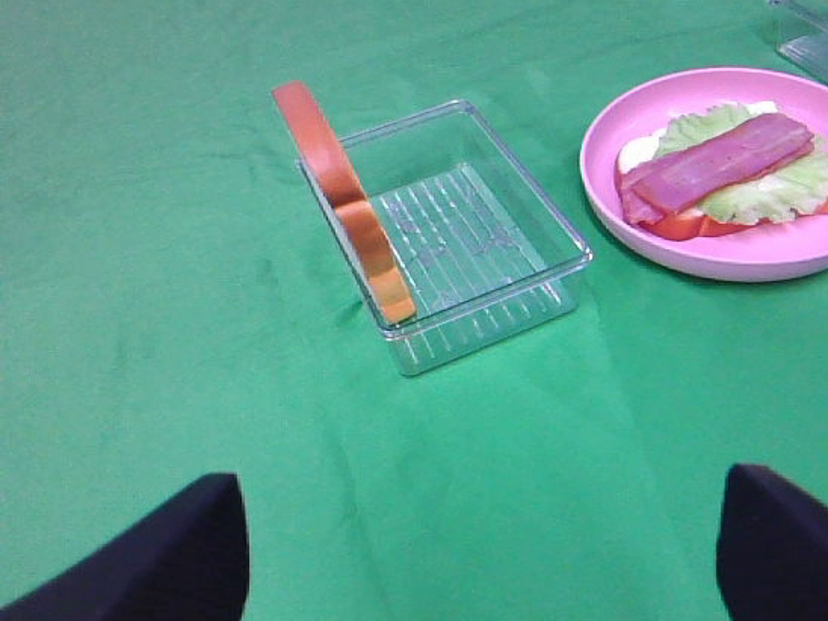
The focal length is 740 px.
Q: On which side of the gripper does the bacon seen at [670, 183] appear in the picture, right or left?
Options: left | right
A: right
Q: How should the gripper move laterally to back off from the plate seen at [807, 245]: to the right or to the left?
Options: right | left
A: left
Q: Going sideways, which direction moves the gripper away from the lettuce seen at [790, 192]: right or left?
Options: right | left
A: left
